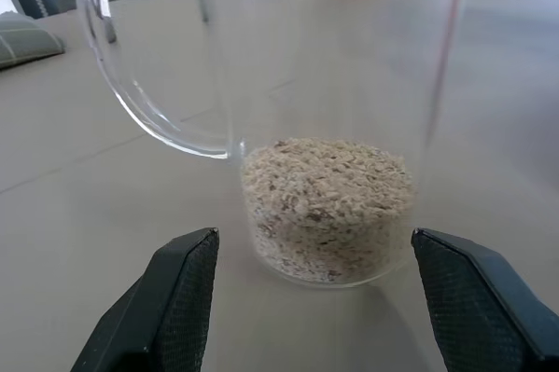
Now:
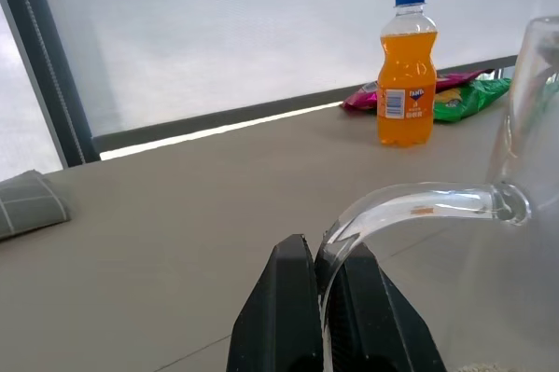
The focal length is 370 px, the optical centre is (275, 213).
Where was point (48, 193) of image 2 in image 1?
[36, 26]
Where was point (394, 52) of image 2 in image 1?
out of view
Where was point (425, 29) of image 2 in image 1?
out of view
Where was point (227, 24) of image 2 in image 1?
out of view
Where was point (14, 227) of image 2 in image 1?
[15, 54]
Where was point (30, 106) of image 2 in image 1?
out of view
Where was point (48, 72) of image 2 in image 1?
out of view
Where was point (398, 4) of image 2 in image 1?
out of view
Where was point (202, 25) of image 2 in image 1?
out of view
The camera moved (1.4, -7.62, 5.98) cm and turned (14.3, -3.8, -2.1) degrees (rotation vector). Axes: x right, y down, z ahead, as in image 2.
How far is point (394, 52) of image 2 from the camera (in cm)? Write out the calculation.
Same point in image 1: out of view, so can't triangulate
Depth ≈ 39.2 cm
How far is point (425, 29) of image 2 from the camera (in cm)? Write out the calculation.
Same point in image 1: out of view, so can't triangulate
Depth ≈ 37.5 cm
